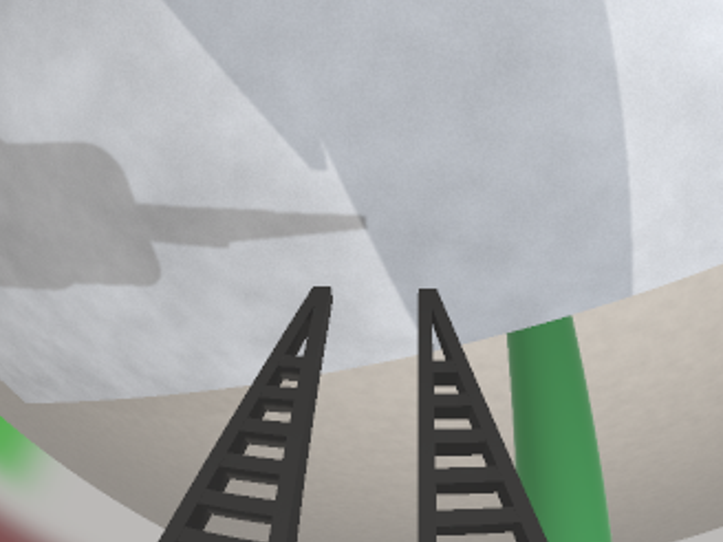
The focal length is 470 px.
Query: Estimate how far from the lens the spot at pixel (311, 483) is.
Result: Its depth is about 226.8 cm.
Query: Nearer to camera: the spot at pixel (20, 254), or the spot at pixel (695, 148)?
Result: The spot at pixel (695, 148) is the nearer one.
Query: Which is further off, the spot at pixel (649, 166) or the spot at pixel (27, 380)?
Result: The farther one is the spot at pixel (27, 380).
